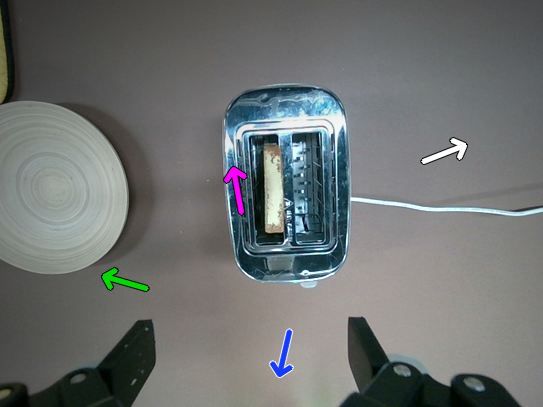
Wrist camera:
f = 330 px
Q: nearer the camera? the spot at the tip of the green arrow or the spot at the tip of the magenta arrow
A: spot at the tip of the magenta arrow
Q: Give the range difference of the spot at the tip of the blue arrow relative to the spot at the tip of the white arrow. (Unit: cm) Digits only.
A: 10.1
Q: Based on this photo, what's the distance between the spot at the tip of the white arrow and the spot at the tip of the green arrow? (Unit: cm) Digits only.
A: 70.7
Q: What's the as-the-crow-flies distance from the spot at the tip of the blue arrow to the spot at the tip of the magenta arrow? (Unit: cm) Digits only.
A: 47.3
